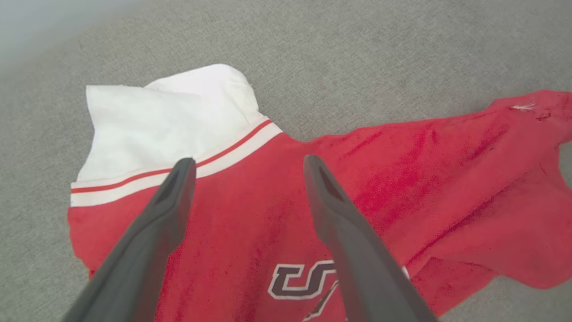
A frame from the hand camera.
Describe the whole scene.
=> A red and white piece of clothing lies loosely spread out on a grey surface. It has striped trim between the red and white parts and dark lettering outlined in white near the bottom of the view. Two dark gripper fingers reach in over it from the bottom.
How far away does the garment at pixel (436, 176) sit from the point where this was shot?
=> About 215 mm
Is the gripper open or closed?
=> It is open.
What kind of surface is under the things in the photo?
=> They are on a plain grey surface with a fine speckled texture.
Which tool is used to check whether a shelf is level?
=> A spirit level.
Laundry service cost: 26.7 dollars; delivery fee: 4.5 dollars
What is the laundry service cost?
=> The laundry service cost is 26.7 dollars.
